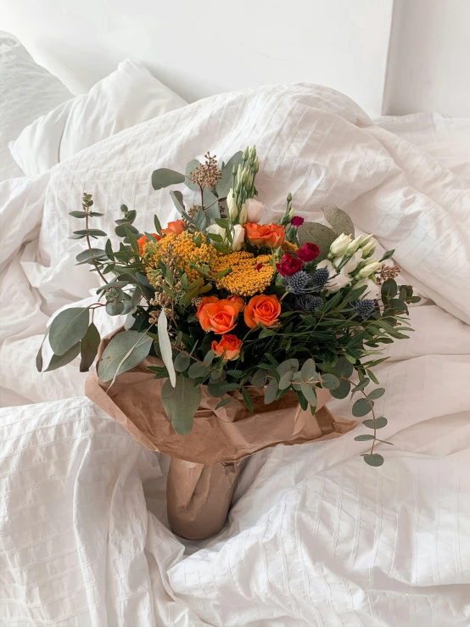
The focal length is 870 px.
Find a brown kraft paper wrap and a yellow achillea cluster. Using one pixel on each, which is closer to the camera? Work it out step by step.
Brown kraft paper wrap: at (207, 439), depth ~ 111.0 cm
Yellow achillea cluster: at (179, 254), depth ~ 96.2 cm
Depths: 96.2 < 111.0
Answer: yellow achillea cluster
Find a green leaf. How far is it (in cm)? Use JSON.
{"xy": [165, 346], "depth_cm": 93.2}
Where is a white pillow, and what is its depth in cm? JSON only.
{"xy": [93, 117], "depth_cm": 171.3}
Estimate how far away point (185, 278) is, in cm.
94.7
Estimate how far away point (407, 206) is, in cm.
125.9
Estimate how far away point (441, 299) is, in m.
1.292
